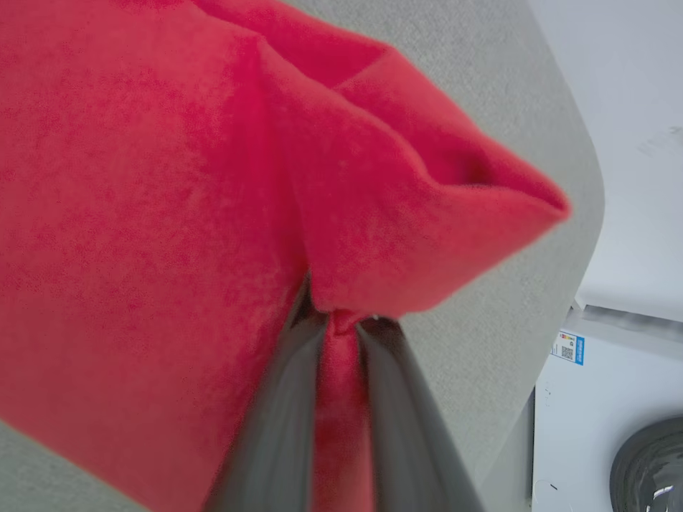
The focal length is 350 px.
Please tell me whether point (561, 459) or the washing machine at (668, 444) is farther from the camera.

Point (561, 459)

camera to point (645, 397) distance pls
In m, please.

0.751 m

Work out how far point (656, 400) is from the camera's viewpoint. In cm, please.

73.5 cm

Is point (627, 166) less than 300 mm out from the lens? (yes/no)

No

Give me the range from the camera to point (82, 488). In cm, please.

14.7 cm

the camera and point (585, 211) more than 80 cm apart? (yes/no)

No

